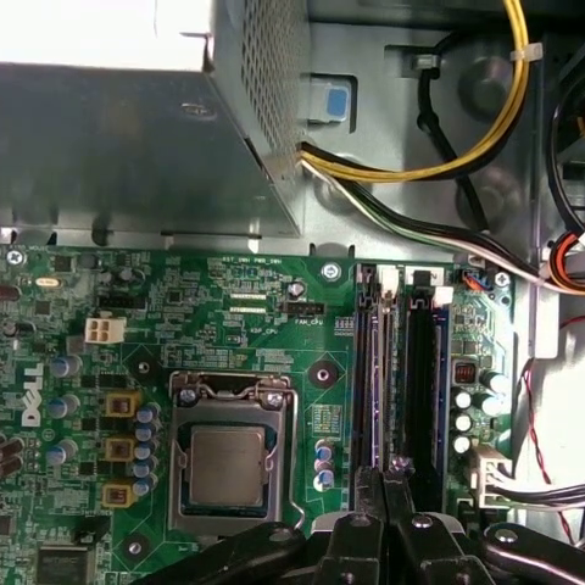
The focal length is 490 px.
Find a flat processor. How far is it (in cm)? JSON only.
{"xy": [226, 468], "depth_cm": 19.5}
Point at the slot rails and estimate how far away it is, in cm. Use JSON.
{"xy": [421, 367], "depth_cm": 19.3}
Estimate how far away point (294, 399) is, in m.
0.201
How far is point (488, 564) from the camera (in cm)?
9.0
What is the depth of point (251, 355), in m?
0.203
